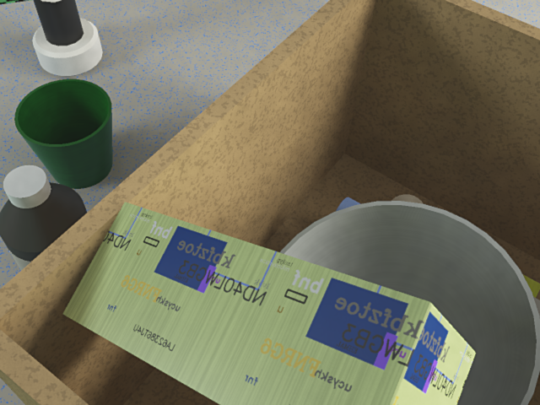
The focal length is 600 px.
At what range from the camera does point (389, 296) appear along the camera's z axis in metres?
0.229

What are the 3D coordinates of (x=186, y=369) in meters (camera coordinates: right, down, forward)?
(-0.037, 0.073, 0.261)

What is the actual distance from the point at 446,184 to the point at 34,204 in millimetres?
375

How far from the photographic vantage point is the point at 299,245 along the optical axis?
1.285 ft

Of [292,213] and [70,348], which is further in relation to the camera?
[292,213]

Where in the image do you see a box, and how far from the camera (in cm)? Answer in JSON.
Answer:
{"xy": [262, 321], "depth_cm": 25.2}

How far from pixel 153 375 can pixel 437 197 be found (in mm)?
323

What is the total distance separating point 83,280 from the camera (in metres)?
0.320

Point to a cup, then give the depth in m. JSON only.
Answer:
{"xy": [67, 123], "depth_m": 0.622}

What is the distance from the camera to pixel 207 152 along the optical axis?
38.2 cm

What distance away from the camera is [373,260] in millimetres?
411

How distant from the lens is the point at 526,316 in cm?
34.1

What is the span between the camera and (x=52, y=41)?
68.6cm

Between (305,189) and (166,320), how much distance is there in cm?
33.6

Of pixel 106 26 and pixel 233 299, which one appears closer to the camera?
pixel 233 299

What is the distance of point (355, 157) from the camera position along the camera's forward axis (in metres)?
0.641

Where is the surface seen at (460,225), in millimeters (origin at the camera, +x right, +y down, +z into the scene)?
(118, 14, 373)

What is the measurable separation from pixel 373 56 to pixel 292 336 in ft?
1.165

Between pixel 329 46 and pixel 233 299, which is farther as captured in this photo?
pixel 329 46
